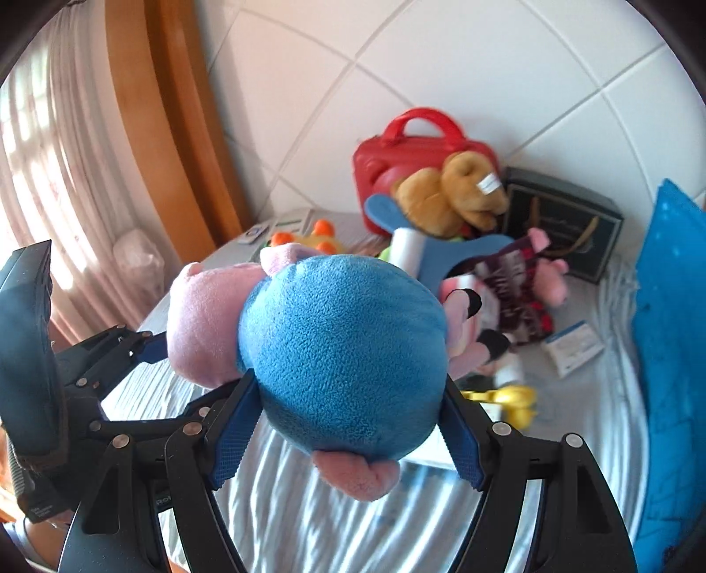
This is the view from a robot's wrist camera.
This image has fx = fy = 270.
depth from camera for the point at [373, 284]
Around 9.7 cm
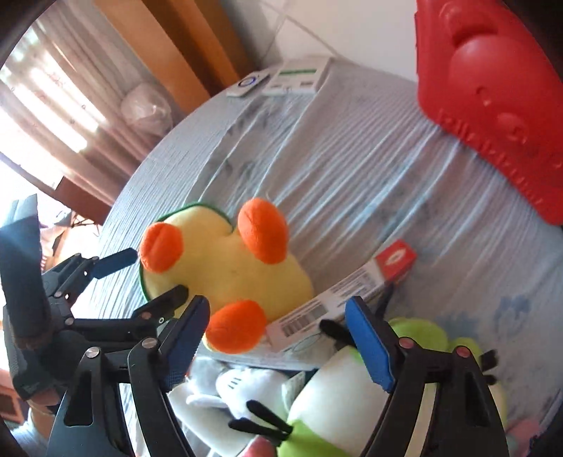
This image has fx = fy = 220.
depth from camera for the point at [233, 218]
Around 26.0 cm
